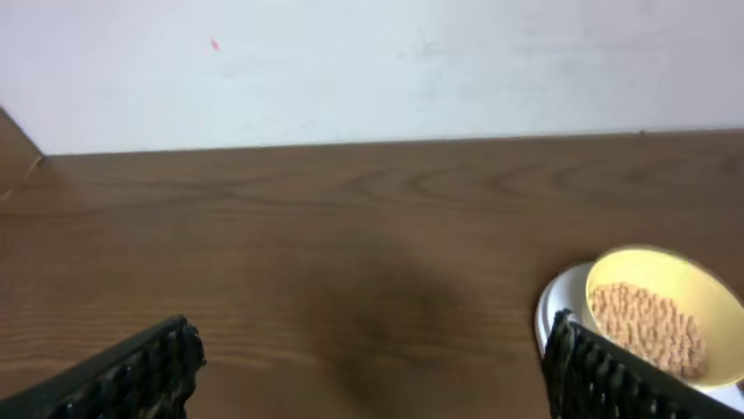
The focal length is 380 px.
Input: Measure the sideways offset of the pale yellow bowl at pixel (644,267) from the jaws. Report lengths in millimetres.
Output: right 244 millimetres
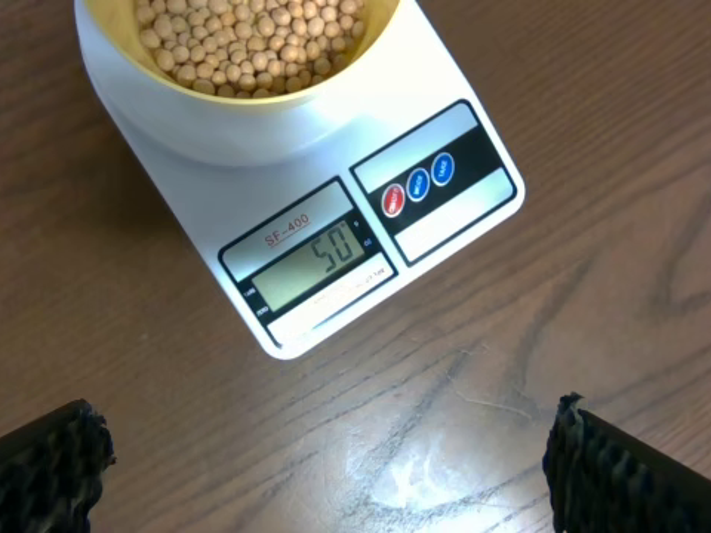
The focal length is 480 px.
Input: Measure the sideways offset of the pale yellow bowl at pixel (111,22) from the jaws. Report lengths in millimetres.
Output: left 75 millimetres
